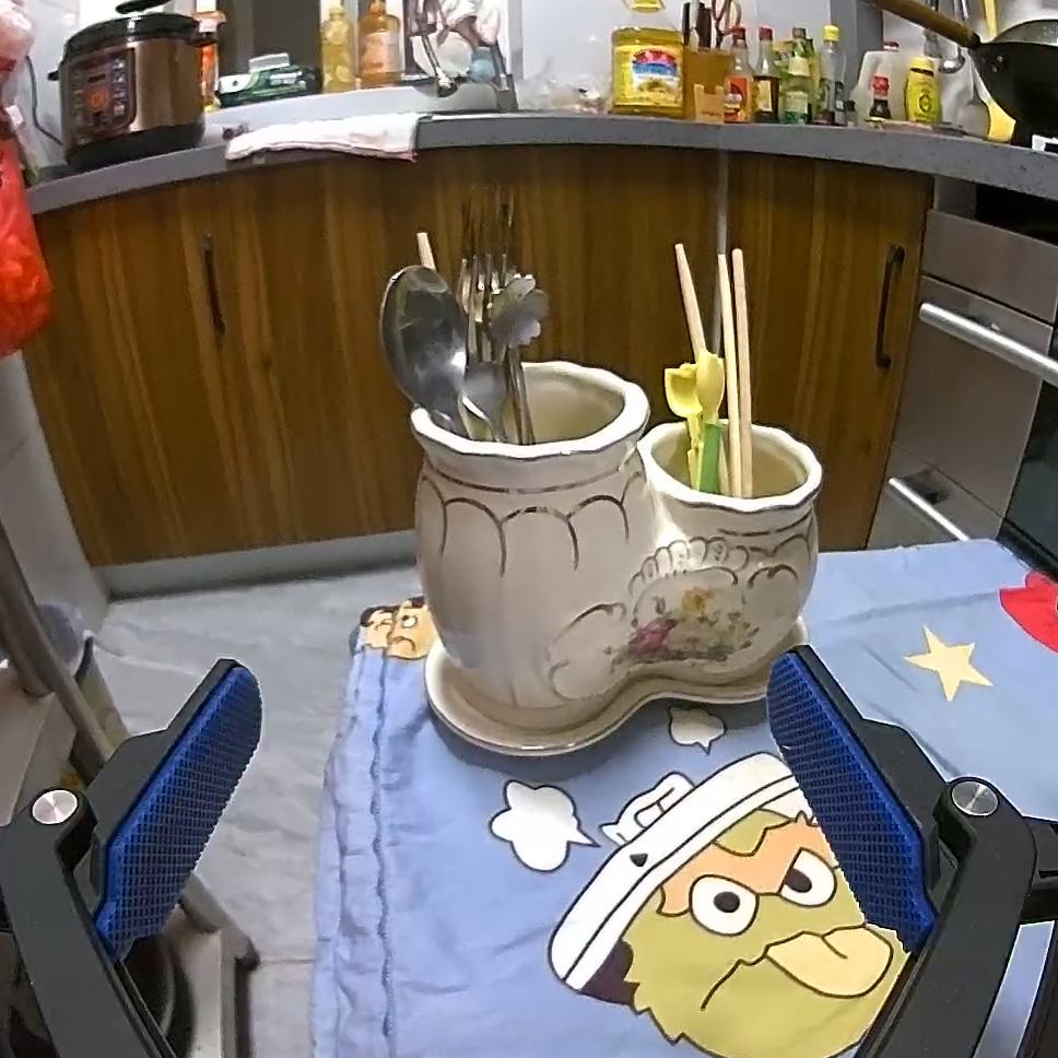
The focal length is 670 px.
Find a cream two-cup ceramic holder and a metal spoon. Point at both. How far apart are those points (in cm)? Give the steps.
Cream two-cup ceramic holder: at (591, 588), depth ~ 22.9 cm
Metal spoon: at (421, 312), depth ~ 22.4 cm
Gap in the image plane ~ 11.1 cm
Depth gap = 22.9 - 22.4 = 0.5 cm
Straight-line distance = sqrt(gap in the image plane**2 + depth gap**2) = sqrt(11.1**2 + 0.5**2) = 11.1 cm
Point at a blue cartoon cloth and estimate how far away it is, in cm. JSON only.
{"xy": [615, 959], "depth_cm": 19.3}
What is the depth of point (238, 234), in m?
0.907
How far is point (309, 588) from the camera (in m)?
1.218
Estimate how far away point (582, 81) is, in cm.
131.8
